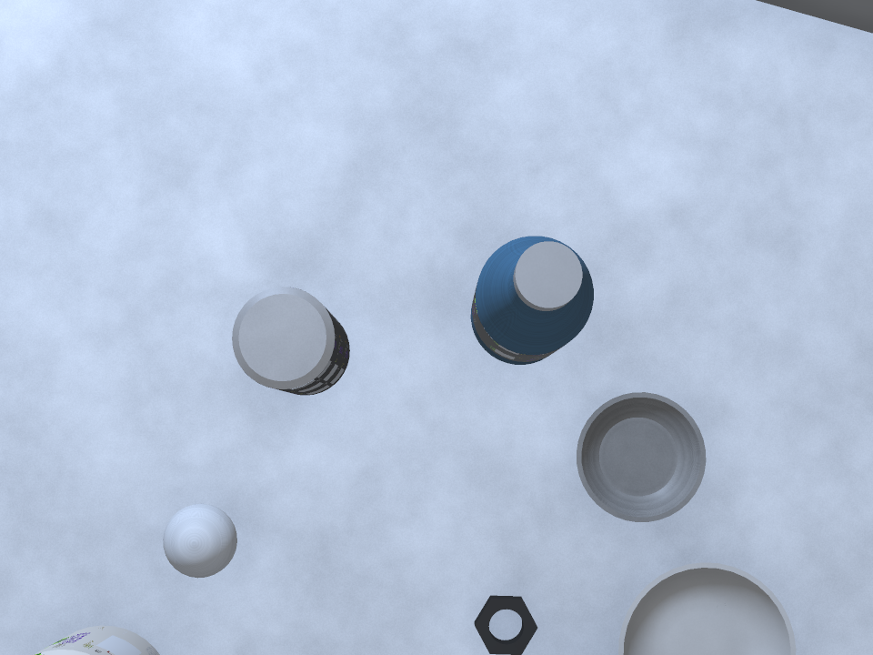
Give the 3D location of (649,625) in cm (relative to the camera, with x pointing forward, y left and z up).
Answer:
(86.1, -12.6, -17.6)

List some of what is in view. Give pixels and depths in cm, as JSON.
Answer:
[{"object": "can", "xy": [290, 342], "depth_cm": 74.5}, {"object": "bottle", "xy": [531, 299], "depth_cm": 64.9}]

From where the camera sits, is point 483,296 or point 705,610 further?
point 705,610

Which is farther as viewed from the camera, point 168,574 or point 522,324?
point 168,574

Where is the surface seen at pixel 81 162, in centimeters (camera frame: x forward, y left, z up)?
(88.7, 21.7, 10.1)

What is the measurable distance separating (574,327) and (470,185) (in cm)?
18.5

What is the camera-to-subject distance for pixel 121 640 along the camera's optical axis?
0.827 metres

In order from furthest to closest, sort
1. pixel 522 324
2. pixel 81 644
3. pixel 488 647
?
pixel 488 647 → pixel 81 644 → pixel 522 324

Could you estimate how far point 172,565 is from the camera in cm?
84.3

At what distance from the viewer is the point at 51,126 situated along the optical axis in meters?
0.889

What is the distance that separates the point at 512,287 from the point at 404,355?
20.8cm

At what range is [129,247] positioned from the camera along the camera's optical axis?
0.883 meters

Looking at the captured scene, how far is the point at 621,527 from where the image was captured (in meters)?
0.871

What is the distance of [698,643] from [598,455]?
126mm

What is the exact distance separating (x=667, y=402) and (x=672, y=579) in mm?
104

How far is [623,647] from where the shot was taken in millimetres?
841

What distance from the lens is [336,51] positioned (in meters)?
0.892

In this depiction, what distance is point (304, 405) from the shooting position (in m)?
0.876
